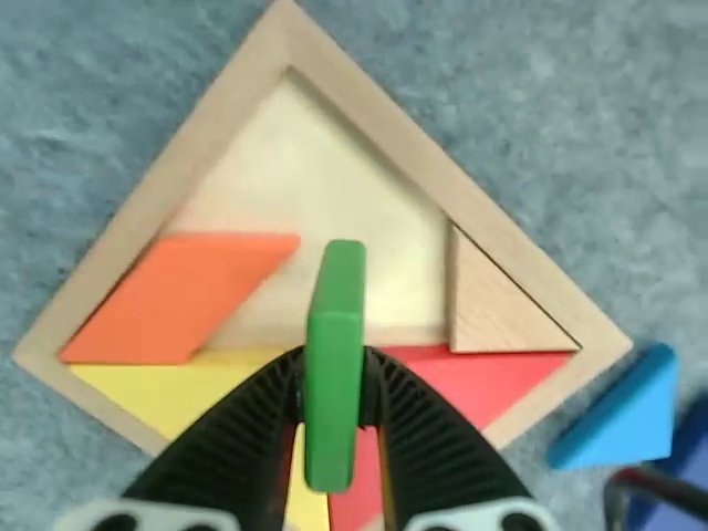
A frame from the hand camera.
### Next, the distance between the spot at pixel (503, 252) and the square wooden tray at (437, 177).
(A) 15 millimetres
(B) 8 millimetres
(C) 45 millimetres
(D) 26 millimetres
D

### What's the camera's distance to the square wooden tray at (437, 177)?
(A) 246 millimetres
(B) 120 millimetres
(C) 29 millimetres
(D) 59 millimetres
B

### Please tell me the depth of the blue triangle at (624, 416) as seen from the camera.
(A) 142 millimetres
(B) 308 millimetres
A

### What's the range from the camera to the plain wood triangle at (491, 304)?
(A) 130 millimetres
(B) 66 millimetres
(C) 255 millimetres
(D) 34 millimetres
A

### Any idea how far the spot at pixel (319, 198) is from the plain wood triangle at (491, 304)?
(A) 91 millimetres
(B) 157 millimetres
(C) 52 millimetres
(D) 271 millimetres
C

